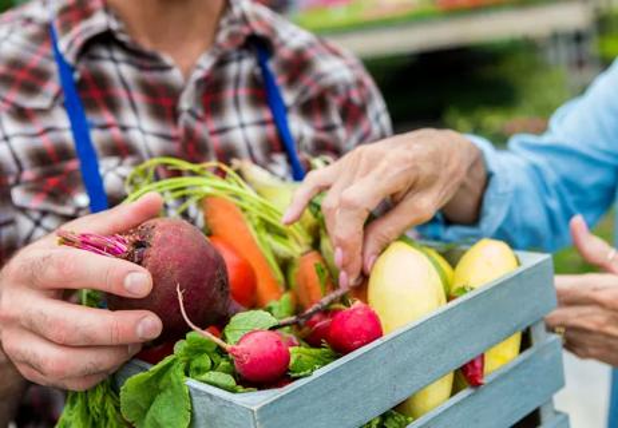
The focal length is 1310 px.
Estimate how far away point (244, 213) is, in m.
1.315
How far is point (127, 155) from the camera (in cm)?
146.4
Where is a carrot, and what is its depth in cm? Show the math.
Pixel: (242, 244)
Edges: (210, 197), (277, 298)
Span in pixels = √((277 − 210)² + (298 − 197)²) = 121 px
Real span ≈ 12.1 cm
Distance = focal length × real span / span in pixels = 1310 × 12.1 / 121 = 131.0 cm
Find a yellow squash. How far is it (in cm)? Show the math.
Pixel: (405, 305)
Edges: (395, 242), (428, 411)
Span in pixels = √((428 − 395)² + (411 − 242)²) = 172 px
Real span ≈ 15.1 cm
Distance = focal length × real span / span in pixels = 1310 × 15.1 / 172 = 115.0 cm
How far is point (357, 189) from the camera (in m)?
1.220
